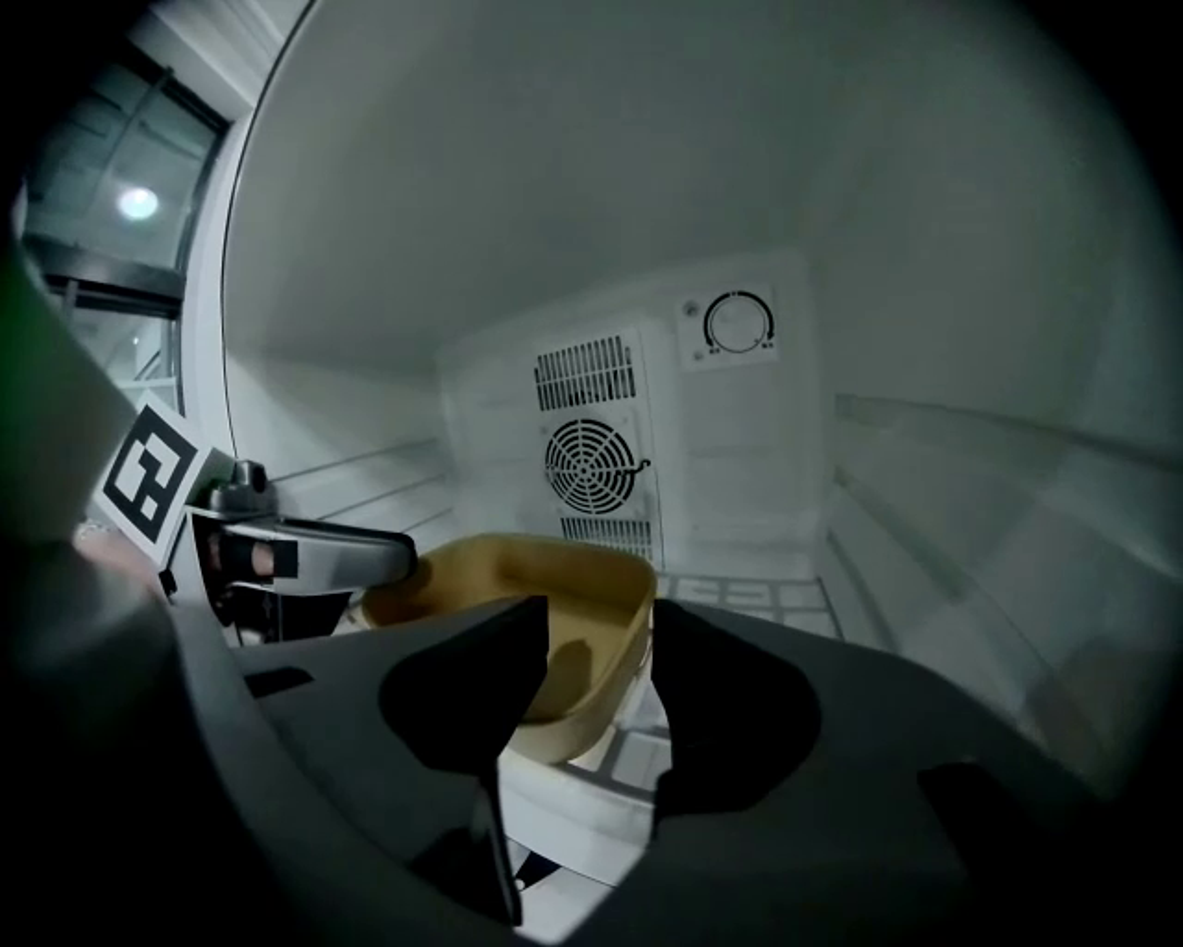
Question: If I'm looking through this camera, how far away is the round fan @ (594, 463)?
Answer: The camera is 219 mm from the round fan @ (594, 463).

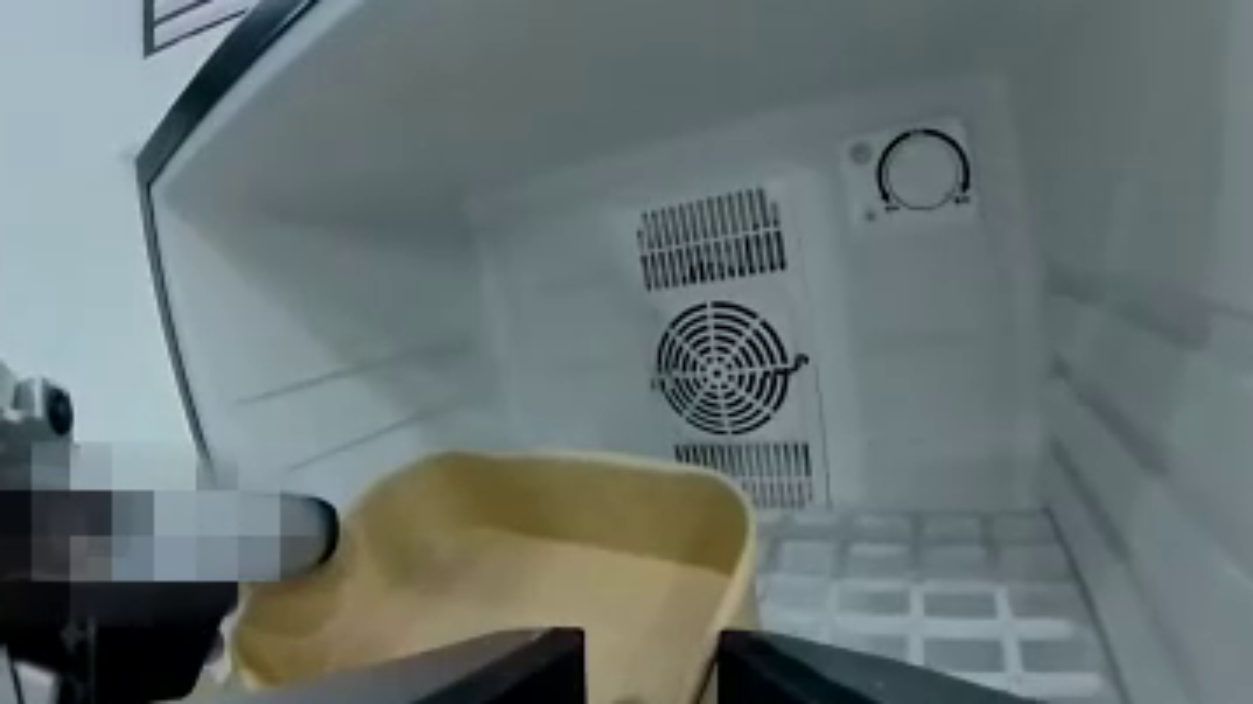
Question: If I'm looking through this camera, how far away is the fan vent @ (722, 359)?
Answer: The camera is 302 mm from the fan vent @ (722, 359).

